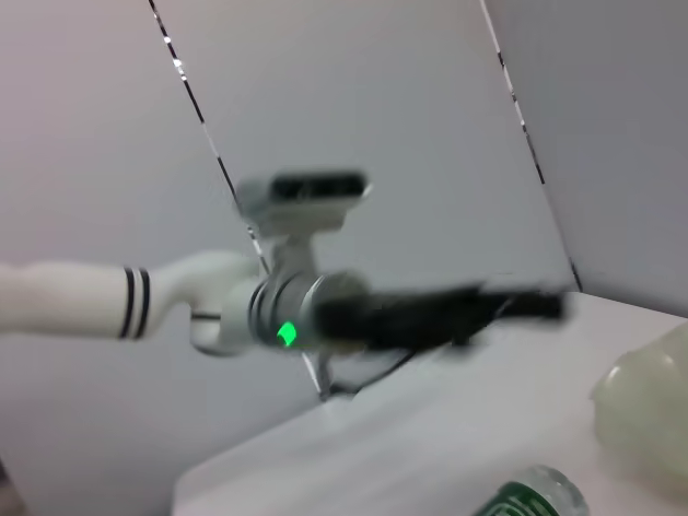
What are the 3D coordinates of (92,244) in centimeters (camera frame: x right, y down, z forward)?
(-30.9, -1.7, 82.4)

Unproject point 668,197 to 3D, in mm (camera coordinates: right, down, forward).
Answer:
(333, -62, 681)

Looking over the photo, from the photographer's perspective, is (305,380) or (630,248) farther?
(305,380)

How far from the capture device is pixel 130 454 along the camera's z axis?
0.874 m

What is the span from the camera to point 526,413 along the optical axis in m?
0.660

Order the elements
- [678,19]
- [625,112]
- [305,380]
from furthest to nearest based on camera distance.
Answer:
1. [305,380]
2. [625,112]
3. [678,19]

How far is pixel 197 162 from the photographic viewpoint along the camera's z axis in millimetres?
833

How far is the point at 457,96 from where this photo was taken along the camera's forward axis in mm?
885

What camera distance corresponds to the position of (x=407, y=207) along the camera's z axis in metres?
0.897

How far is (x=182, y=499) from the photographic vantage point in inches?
31.21

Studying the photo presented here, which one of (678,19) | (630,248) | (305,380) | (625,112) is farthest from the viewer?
(305,380)

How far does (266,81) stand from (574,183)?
16.26 inches

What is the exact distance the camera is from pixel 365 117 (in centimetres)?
86.6

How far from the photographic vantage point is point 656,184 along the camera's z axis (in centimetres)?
69.0

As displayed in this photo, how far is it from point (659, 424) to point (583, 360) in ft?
0.671

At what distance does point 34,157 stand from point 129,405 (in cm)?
32.8

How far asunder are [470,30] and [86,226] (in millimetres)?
549

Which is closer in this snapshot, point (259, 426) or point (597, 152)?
point (597, 152)

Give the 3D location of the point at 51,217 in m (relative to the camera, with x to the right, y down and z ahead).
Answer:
(-0.351, -0.049, 0.810)

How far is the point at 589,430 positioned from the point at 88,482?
0.630 m

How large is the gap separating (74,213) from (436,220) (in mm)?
463

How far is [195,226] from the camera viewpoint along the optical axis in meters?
0.846

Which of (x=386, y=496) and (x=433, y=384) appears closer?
(x=386, y=496)
